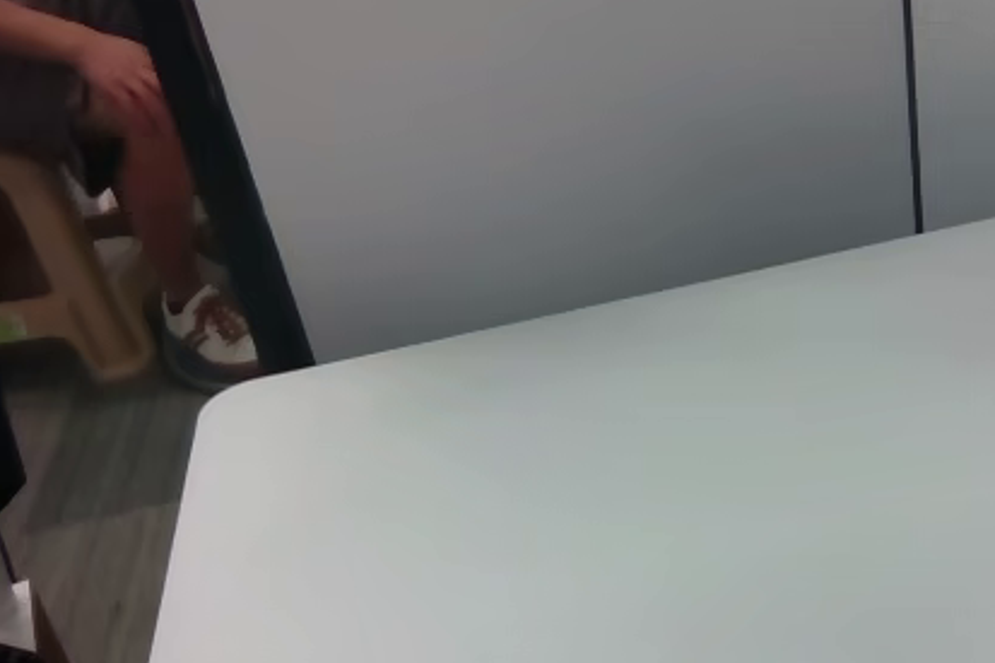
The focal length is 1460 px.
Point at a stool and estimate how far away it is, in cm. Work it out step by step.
Location: (34, 266)
Endpoints: (26, 157), (88, 367)
Span in the image = √((88 - 26)² + (367 - 157)²) = 219 px
Physical span ≈ 35.7 cm
Distance from the camera = focal length · physical span / span in the image = 1460 · 35.7 / 219 = 238.0 cm
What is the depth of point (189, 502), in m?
0.696
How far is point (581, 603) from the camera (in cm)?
58.4
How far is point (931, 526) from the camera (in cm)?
58.7
